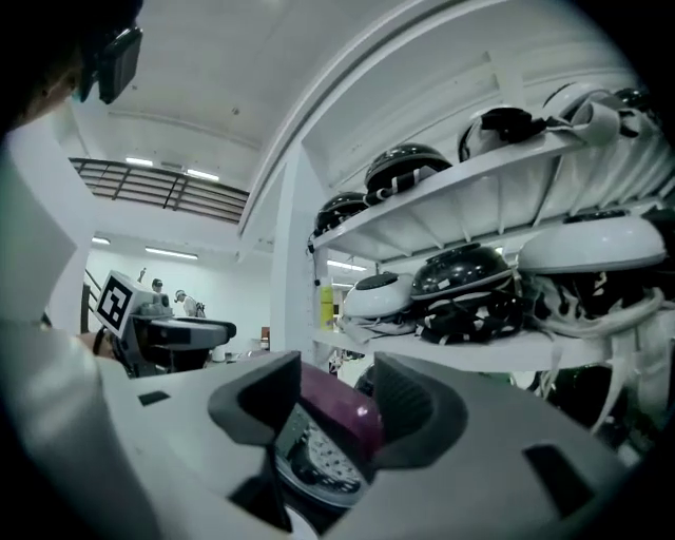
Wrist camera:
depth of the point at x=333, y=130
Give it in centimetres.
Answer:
83.9 cm
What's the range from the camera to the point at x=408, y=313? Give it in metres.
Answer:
0.485 m
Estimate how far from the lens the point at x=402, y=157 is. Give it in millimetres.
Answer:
375 mm
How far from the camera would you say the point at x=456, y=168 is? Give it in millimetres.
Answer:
296 mm
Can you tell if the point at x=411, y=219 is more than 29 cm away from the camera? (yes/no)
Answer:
yes
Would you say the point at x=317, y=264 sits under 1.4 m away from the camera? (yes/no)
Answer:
yes
